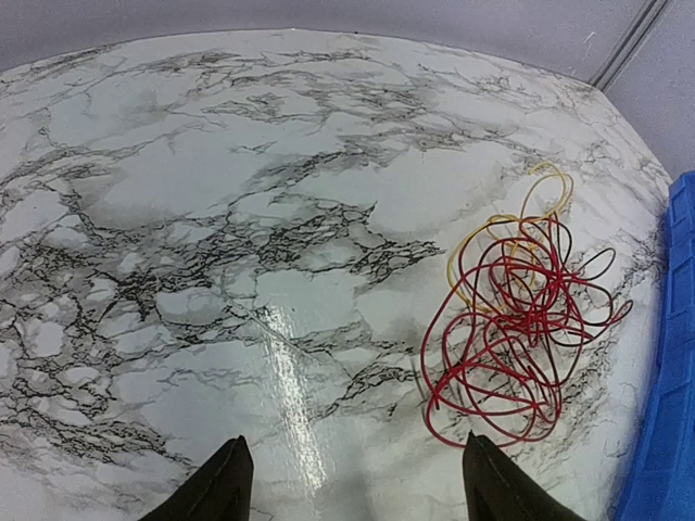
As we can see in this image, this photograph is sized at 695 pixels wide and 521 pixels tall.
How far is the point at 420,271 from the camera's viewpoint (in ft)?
0.763

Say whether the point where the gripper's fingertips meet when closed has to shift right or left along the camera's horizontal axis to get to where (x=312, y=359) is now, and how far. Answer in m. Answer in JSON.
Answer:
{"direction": "left", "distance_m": 0.023}

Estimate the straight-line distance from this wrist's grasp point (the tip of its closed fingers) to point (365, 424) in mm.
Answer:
89

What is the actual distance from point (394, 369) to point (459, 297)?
2.66 inches

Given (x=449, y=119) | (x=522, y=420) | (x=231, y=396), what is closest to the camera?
(x=231, y=396)

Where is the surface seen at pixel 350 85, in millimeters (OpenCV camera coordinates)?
(-4, -176, 324)

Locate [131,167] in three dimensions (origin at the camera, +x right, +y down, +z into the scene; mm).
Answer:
(-158, -71, 222)

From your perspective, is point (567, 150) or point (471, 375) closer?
point (471, 375)

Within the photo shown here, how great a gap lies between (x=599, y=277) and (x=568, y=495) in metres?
0.189

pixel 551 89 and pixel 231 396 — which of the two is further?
pixel 551 89

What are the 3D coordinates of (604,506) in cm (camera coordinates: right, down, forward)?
(17.1, 16.3, 17.4)

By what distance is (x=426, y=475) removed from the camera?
0.169 metres

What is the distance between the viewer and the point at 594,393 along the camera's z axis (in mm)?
216

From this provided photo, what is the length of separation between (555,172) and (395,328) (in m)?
0.266

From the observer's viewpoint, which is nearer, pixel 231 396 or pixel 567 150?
pixel 231 396

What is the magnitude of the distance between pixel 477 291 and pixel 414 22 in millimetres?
405

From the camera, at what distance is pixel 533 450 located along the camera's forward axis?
0.187 m

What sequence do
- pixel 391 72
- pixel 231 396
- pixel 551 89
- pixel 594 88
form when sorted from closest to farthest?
1. pixel 231 396
2. pixel 391 72
3. pixel 551 89
4. pixel 594 88

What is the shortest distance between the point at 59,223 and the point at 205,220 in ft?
0.350

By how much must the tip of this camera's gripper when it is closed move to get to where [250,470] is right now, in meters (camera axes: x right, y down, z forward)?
(-0.031, 0.006, 0.000)

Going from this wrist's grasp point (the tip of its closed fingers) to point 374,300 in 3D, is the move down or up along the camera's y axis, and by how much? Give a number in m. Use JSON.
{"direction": "up", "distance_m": 0.034}

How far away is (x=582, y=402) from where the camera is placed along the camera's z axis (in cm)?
21.1

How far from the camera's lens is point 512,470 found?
2.74 inches

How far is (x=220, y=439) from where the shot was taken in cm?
15.7

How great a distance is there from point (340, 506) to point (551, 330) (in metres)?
0.177

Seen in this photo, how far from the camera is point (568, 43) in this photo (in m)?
0.499

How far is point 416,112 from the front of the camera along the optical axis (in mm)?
325
